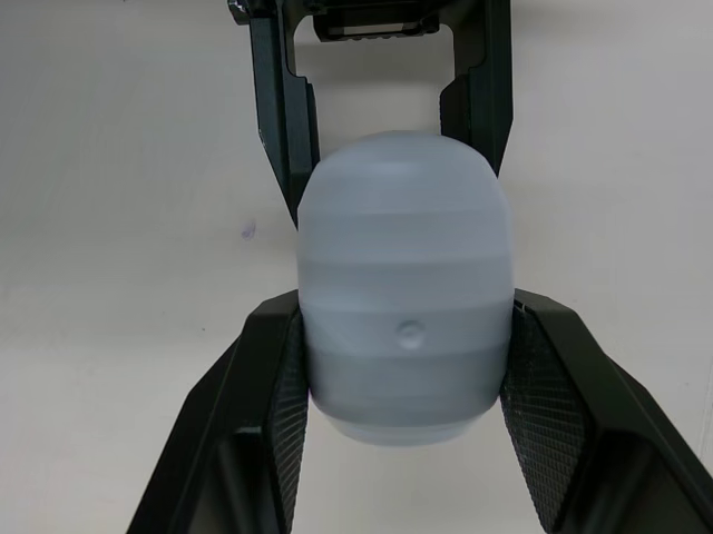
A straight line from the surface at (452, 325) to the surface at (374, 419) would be 2.2 centimeters long.
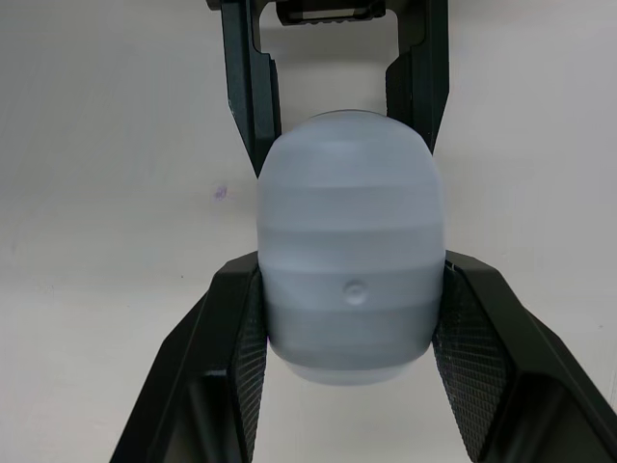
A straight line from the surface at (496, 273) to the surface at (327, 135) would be 4.4 centimeters long.
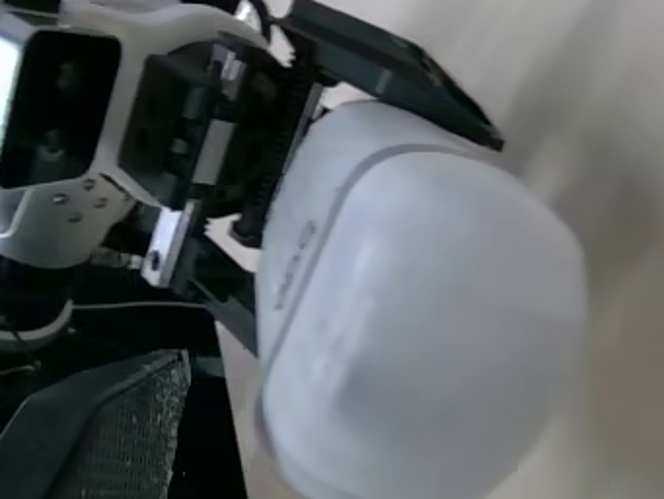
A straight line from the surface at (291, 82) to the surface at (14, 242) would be 17.8 centimeters long.
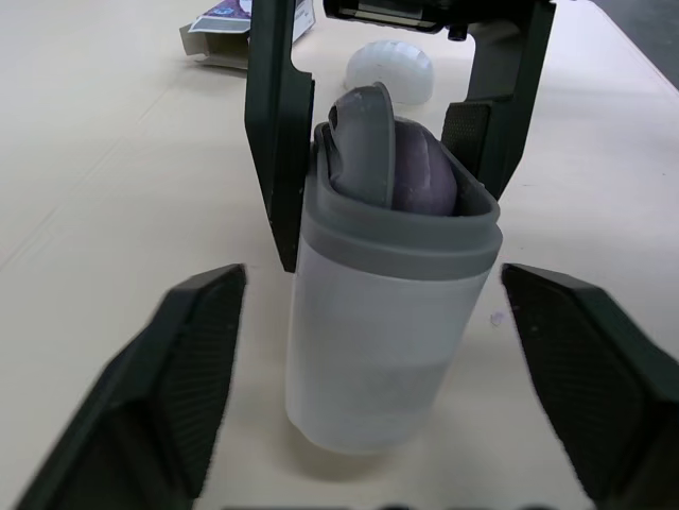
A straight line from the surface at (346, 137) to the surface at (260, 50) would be 3.1 centimeters long.
